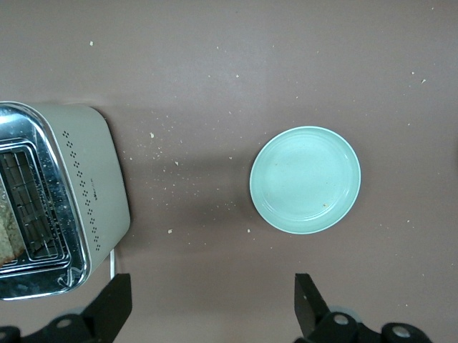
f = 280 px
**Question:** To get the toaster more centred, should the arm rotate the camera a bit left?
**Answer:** yes

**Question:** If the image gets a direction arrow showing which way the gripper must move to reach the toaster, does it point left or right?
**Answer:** left

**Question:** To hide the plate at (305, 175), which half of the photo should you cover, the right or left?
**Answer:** right

